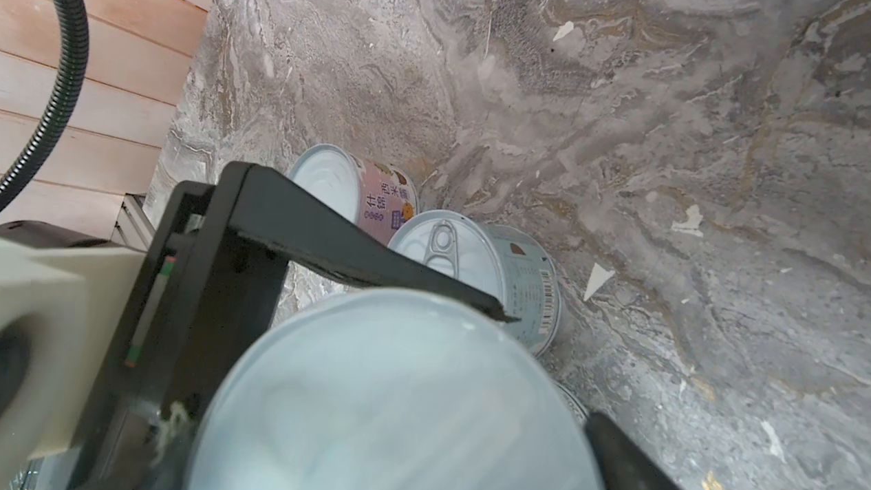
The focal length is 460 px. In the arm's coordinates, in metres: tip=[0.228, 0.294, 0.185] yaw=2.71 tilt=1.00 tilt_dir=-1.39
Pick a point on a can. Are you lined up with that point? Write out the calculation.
Can: pixel (496, 259)
Going straight down, the gripper lands at: (620, 372)
Error right in the image ≈ -0.028 m
Error up in the image ≈ 0.047 m
Image right, in the arm's axes = (cos(yaw), sin(yaw)) = (cos(2.71), sin(2.71)) = (-0.908, 0.418)
Image up, in the arm's axes = (-sin(yaw), cos(yaw)) = (-0.418, -0.908)
Move = error right × image right + error up × image up = -0.028 × (-0.908, 0.418) + 0.047 × (-0.418, -0.908) = (0.006, -0.054) m
Goal = tip + move = (0.228, 0.294) + (0.006, -0.054) = (0.234, 0.240) m
Length of the move = √(0.006² + (-0.054)²) = 0.054 m
Lined up (within 0.02 m)? 0.054 ≥ 0.02, so no
